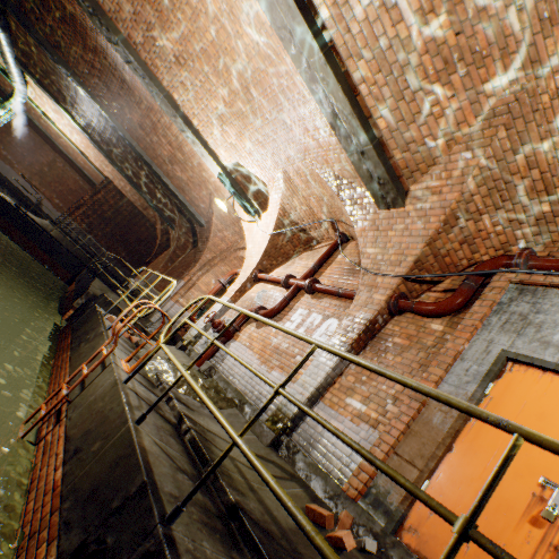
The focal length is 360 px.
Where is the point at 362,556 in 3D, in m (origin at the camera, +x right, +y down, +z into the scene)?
(0.72, 2.39, 2.93)

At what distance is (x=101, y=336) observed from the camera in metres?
5.79

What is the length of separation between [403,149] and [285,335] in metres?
3.79

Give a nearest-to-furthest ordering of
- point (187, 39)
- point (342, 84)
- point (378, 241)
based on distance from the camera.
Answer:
point (342, 84)
point (378, 241)
point (187, 39)

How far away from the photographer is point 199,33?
6.75 m

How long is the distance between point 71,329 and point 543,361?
8.90m

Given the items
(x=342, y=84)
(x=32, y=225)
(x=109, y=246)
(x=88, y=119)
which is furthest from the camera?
(x=109, y=246)

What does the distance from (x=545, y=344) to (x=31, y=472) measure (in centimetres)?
536

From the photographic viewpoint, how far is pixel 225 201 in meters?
9.42

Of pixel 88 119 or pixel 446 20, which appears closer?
pixel 446 20

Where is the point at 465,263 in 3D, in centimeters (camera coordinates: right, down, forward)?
(271, -23, 519)

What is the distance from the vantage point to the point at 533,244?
4709mm

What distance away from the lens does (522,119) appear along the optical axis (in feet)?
12.6

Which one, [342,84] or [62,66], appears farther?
[62,66]

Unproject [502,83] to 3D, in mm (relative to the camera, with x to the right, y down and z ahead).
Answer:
(2295, -1995, 3771)

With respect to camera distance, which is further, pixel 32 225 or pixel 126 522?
pixel 32 225

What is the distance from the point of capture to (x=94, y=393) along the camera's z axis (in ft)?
13.1

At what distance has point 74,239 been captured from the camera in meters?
20.8

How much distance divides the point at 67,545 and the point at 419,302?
454 cm

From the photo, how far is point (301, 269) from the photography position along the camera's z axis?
8.70 meters

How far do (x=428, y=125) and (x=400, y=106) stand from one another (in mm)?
415

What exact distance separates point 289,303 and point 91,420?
4843mm

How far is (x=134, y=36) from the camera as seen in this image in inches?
310
